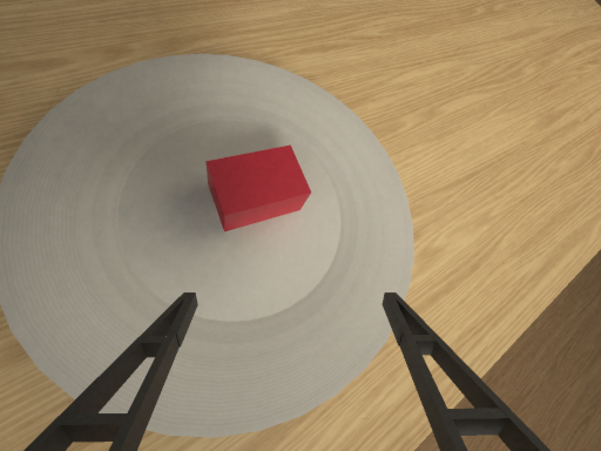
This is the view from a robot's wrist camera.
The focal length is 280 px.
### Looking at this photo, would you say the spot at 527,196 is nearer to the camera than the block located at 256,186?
No

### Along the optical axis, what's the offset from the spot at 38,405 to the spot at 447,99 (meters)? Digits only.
0.164

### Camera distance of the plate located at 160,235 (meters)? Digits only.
0.173

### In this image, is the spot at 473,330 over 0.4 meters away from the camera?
No

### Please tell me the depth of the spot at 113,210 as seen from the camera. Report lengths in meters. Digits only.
0.171

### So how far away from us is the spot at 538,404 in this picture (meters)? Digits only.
0.989

